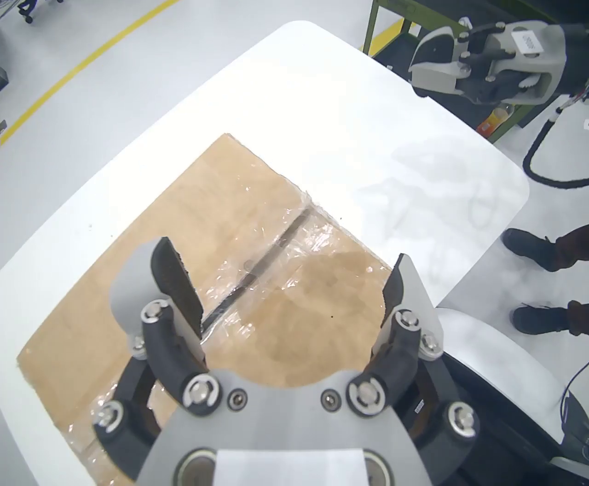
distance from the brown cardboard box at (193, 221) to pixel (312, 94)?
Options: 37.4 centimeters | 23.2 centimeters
37.4 centimeters
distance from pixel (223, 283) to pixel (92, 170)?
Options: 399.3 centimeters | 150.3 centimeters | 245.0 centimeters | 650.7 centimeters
150.3 centimeters
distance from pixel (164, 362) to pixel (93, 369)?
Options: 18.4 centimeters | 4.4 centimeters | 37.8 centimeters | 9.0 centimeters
18.4 centimeters
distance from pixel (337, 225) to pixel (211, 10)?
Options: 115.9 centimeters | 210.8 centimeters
210.8 centimeters
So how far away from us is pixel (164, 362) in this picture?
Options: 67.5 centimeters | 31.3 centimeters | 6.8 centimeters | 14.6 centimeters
6.8 centimeters
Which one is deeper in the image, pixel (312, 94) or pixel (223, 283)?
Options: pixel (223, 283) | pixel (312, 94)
pixel (312, 94)
